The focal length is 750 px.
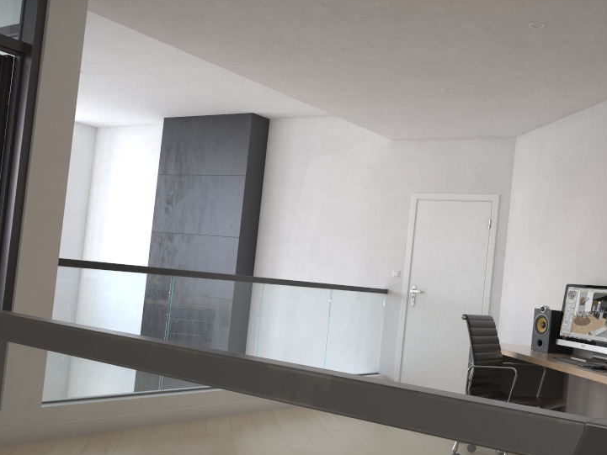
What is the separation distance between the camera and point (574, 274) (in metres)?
5.73

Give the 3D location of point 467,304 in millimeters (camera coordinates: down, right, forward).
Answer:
(757, 1623, 7283)

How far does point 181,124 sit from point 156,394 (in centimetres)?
860

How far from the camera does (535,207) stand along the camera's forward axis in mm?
6565

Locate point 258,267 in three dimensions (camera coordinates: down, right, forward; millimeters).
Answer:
(485, -530, 8955)

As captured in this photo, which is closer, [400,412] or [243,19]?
[400,412]

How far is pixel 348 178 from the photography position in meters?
8.33

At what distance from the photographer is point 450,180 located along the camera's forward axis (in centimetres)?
756

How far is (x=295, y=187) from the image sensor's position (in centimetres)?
876

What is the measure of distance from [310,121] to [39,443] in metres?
7.56

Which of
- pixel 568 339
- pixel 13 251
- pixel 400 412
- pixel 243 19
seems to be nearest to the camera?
pixel 400 412

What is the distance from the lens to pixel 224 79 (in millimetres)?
7484

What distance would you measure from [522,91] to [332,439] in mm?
5050

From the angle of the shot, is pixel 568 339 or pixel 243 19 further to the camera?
pixel 568 339

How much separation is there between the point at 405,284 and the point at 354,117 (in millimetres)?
1839

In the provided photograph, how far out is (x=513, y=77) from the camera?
5290 mm

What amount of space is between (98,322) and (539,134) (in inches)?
163

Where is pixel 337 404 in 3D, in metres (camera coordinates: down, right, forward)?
(0.23, 0.04, 0.98)

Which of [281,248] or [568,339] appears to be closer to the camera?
[568,339]

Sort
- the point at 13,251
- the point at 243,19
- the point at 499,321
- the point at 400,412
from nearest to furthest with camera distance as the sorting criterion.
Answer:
the point at 400,412 < the point at 13,251 < the point at 243,19 < the point at 499,321

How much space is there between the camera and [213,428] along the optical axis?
3.71ft

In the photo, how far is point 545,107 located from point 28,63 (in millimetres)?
3852

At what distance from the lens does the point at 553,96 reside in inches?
222
